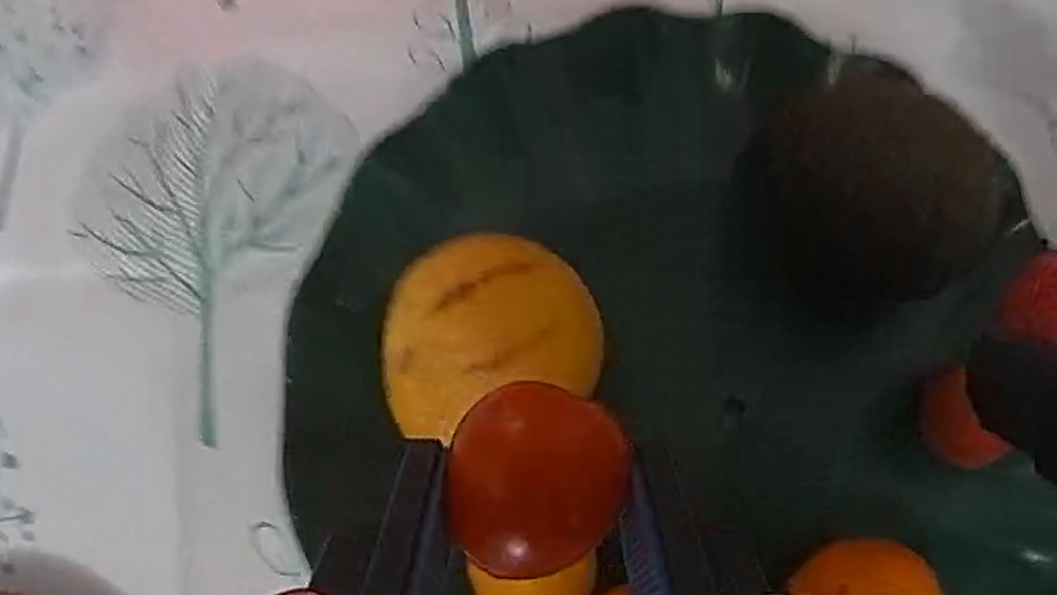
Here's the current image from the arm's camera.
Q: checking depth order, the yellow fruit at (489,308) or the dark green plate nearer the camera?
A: yellow fruit
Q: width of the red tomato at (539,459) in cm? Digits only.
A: 2.6
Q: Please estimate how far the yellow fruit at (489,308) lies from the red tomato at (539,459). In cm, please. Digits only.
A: 6.6
